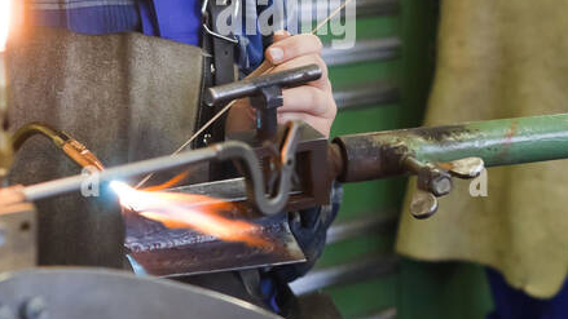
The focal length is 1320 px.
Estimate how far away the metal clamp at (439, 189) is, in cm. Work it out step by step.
Opposite edges: (408, 189), (487, 189)
Actual size ≈ 5.7 cm
Apparent size = 487 - 408 = 79 px
Distance = focal length * actual size / apparent size = 1320 * 5.7 / 79 = 95.2 cm
